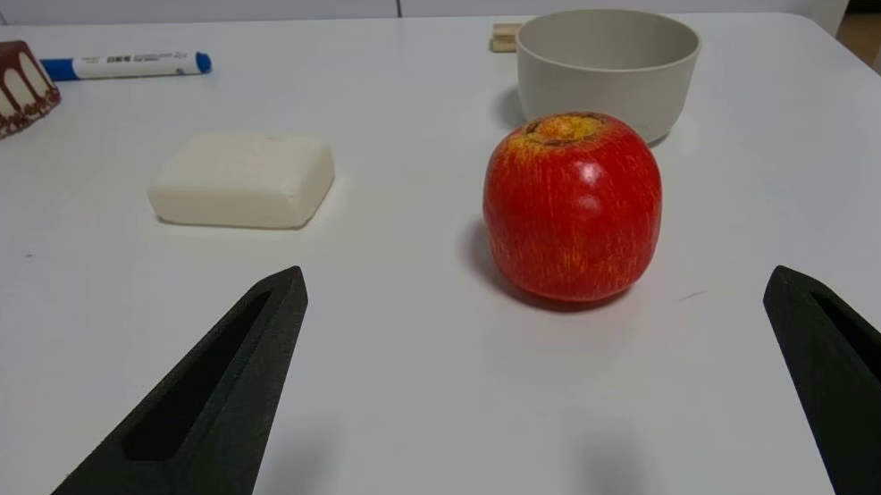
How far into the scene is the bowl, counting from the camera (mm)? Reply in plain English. The distance from the camera to the bowl is 413mm.
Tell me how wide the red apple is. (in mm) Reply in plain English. From the image, the width of the red apple is estimated at 73mm.
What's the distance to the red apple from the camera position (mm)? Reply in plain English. The red apple appears at a camera distance of 221mm.
